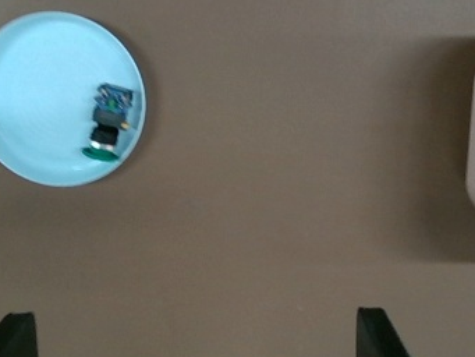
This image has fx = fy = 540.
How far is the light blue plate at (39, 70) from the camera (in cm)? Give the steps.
Real size ≈ 18.6 cm
Edges: (57, 11), (57, 186)
Size in the image = 186 - 11 = 175 px
Distance = focal length · real size / size in the image = 540 · 18.6 / 175 = 57.4 cm
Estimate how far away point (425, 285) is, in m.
0.624
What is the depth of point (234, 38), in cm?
57.7
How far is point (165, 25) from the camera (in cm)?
57.4
